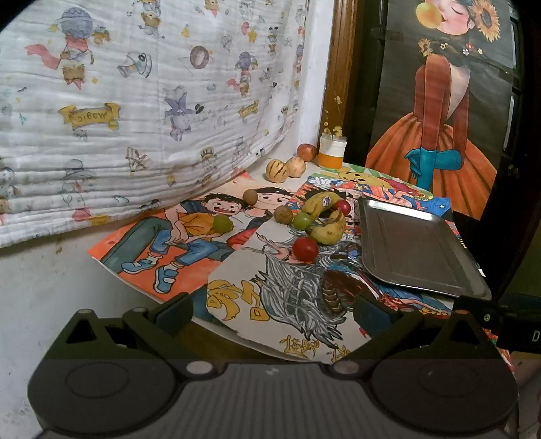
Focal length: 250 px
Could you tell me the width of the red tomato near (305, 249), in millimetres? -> 32mm
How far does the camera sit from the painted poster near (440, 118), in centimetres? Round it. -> 75cm
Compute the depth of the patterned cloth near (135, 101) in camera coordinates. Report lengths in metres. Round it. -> 0.22m
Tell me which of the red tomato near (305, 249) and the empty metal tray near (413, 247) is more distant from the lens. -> the empty metal tray
